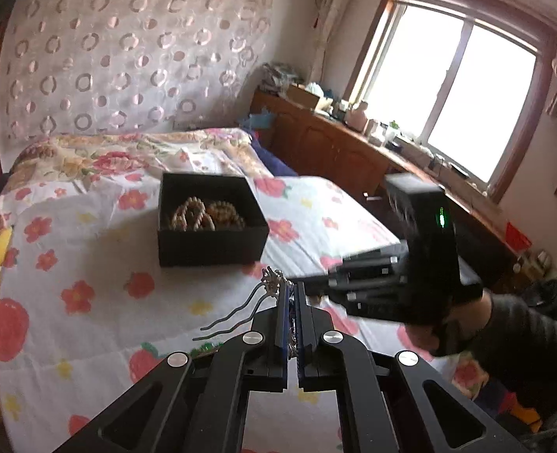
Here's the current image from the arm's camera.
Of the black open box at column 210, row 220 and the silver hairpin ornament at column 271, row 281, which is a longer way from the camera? the black open box
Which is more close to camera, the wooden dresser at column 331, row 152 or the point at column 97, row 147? the point at column 97, row 147
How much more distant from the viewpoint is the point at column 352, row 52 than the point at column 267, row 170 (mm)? 465mm
